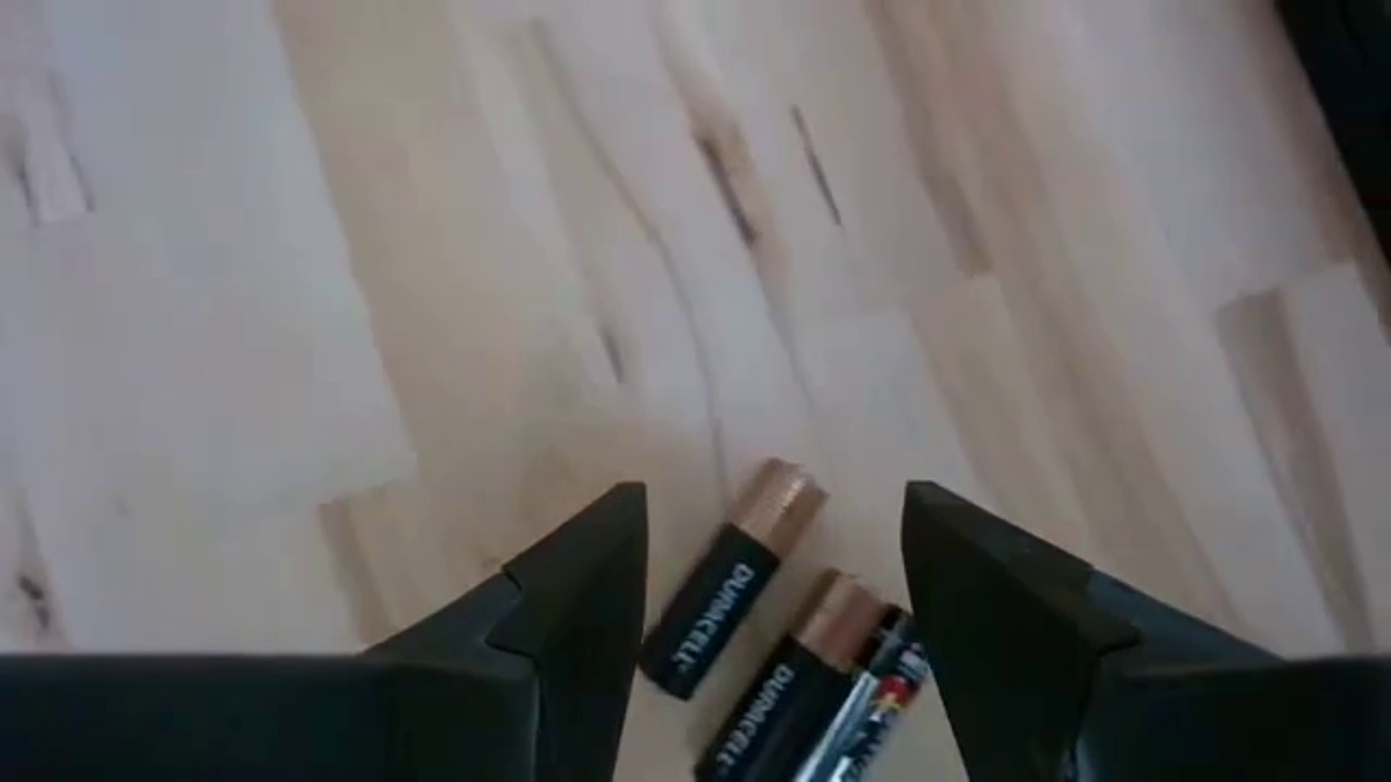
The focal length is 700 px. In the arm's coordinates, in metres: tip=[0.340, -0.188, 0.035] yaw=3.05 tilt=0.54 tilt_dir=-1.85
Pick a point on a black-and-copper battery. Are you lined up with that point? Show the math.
Black-and-copper battery: pixel (779, 500)
Going straight down, the gripper lands at: (744, 515)
Error right in the picture ≈ 0.007 m
Error up in the picture ≈ 0.004 m
Picture right, in the arm's axes = (cos(yaw), sin(yaw)) = (cos(3.05), sin(3.05)) = (-0.996, 0.091)
Picture up, in the arm's axes = (-sin(yaw), cos(yaw)) = (-0.091, -0.996)
Move = error right × picture right + error up × picture up = 0.007 × (-0.996, 0.091) + 0.004 × (-0.091, -0.996) = (-0.007, -0.003) m
Goal = tip + move = (0.340, -0.188) + (-0.007, -0.003) = (0.333, -0.191) m
Length of the move = √((-0.007)² + (-0.003)²) = 0.008 m
Lined up (within 0.02 m)? 0.008 < 0.02, so yes
